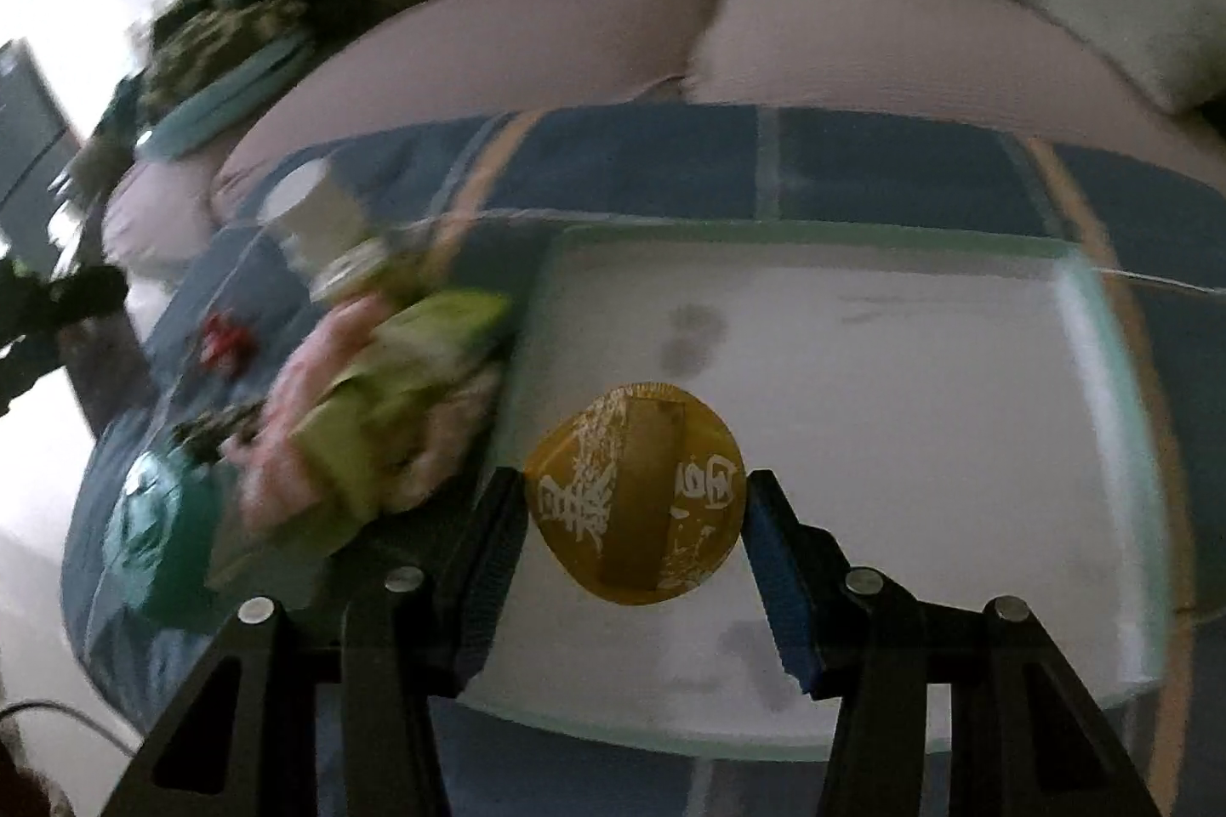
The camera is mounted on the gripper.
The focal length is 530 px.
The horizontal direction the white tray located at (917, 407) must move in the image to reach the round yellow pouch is left.
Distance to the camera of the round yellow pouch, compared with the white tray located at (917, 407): closer.
